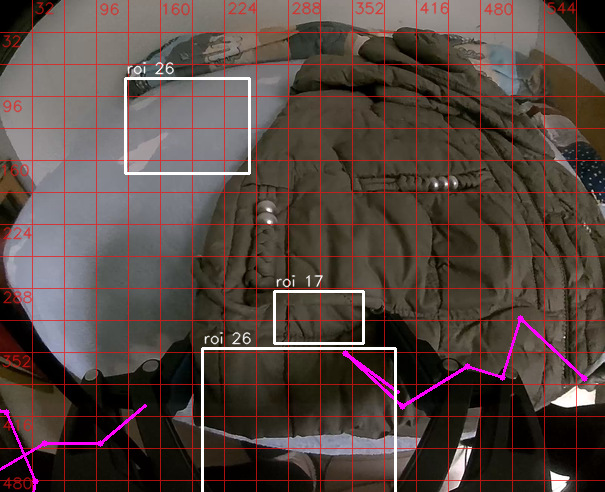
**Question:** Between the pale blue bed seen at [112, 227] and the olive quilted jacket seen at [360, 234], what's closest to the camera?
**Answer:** It's the olive quilted jacket.

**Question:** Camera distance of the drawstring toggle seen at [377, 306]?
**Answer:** 4 inches or so.

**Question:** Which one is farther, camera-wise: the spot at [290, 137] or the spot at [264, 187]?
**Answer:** That's the spot at [290, 137].

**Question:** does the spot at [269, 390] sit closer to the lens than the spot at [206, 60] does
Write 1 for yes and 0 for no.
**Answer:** 1

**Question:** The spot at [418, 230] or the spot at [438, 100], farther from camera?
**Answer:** The spot at [438, 100], it's more distant.

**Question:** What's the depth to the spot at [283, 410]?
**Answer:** Approximately 3 inches.

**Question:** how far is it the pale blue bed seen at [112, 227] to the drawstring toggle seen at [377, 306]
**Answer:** Close to 10 inches.

